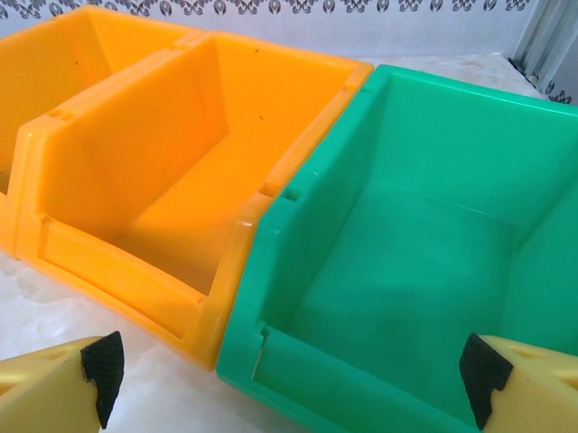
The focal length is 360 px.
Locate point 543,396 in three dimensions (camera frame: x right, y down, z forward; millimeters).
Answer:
(47, 33, 65)

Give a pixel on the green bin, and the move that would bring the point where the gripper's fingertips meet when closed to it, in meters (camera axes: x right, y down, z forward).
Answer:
(405, 262), offset (0.068, -0.011, 0.116)

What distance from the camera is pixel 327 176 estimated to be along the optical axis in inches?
6.08

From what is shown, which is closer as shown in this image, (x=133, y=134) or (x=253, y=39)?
(x=133, y=134)

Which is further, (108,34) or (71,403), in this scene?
(108,34)

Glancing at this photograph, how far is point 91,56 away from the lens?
0.282 metres

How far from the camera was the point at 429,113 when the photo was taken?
212 mm

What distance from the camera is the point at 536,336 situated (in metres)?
0.155

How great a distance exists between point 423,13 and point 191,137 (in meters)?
0.305

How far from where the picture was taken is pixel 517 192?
8.54 inches

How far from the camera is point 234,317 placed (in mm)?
131

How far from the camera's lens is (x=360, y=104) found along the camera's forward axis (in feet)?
0.612

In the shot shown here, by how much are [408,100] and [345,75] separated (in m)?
0.041

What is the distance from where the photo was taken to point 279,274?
0.452ft

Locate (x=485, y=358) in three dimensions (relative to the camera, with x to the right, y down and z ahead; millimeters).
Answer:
(46, 32, 83)

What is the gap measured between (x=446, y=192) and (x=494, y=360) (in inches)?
7.03

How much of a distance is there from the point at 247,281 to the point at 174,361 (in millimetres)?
73

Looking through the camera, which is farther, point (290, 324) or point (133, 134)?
point (133, 134)
